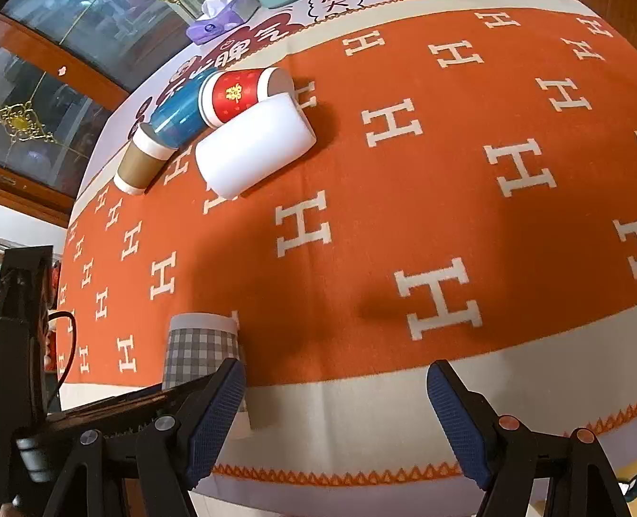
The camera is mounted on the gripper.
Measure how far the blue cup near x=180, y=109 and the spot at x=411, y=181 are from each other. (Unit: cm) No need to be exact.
29 centimeters.
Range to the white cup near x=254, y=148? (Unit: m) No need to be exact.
0.22 meters.
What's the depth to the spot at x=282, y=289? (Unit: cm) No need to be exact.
23 centimeters.
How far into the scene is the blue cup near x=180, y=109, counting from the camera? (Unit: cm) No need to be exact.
30 centimeters.
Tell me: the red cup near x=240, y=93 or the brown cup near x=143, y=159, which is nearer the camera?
The red cup.
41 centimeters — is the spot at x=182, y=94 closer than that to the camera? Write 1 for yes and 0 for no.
1
